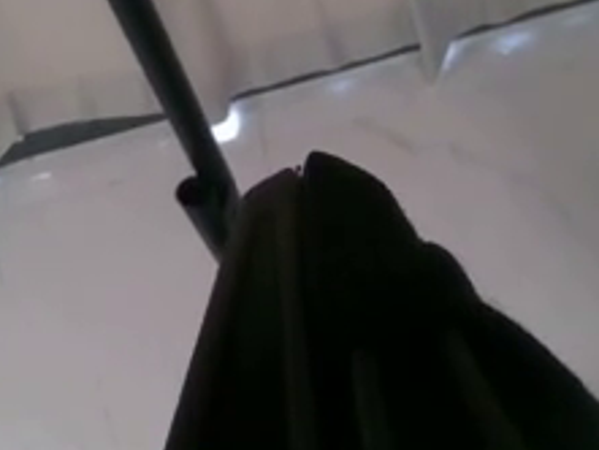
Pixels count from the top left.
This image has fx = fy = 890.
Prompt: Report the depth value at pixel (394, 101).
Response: 150.7cm

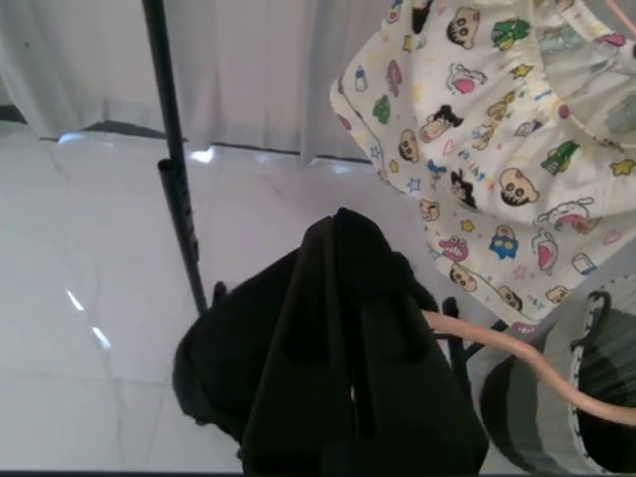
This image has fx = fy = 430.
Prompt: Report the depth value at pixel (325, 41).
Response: 126.9cm

